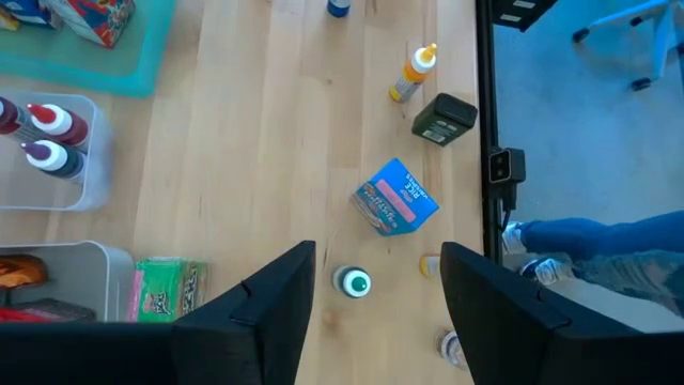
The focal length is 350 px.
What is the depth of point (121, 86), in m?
0.42
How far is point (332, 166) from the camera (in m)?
0.48
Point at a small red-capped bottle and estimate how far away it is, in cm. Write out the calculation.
Position in the image: (62, 124)
Edges: (52, 138), (64, 109)
Size in pixels = √((64 − 52)² + (138 − 109)²) = 31 px
True size ≈ 3.2 cm
Depth = focal length × true size / size in pixels = 350 × 3.2 / 31 = 36.1 cm
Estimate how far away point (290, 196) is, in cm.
46.5
